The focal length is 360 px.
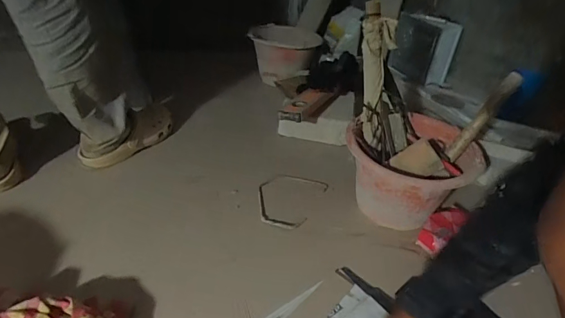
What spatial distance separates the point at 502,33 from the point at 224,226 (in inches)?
33.11

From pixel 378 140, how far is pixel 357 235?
7.97 inches

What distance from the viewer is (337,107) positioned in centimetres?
105.3

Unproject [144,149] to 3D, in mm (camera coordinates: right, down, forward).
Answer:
(-307, -21, 803)

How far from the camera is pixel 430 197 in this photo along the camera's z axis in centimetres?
63.8

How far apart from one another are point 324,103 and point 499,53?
463 millimetres

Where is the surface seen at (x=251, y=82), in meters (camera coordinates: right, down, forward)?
(-0.085, -0.212, 1.003)

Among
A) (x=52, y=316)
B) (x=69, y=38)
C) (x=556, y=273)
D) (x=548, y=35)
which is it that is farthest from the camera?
(x=548, y=35)

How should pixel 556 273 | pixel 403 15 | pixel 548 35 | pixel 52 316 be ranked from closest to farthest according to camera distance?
pixel 556 273, pixel 52 316, pixel 548 35, pixel 403 15

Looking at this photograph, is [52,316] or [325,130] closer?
[52,316]

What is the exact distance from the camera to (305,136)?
89.8cm

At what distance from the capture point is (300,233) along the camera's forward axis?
71.8 cm

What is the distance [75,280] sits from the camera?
1.844 ft

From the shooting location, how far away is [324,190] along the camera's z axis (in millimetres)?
800

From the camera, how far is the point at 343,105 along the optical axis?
1.080m

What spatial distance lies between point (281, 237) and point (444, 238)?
1.021 ft

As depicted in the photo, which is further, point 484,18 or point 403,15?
point 484,18

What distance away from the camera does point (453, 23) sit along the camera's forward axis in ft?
3.669

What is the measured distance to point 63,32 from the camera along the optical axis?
0.605 meters

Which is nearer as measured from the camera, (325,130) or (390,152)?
(390,152)

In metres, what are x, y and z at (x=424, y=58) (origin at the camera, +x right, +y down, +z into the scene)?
(0.470, -0.333, 1.194)

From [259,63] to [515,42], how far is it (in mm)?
688

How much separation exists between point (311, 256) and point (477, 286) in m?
0.361
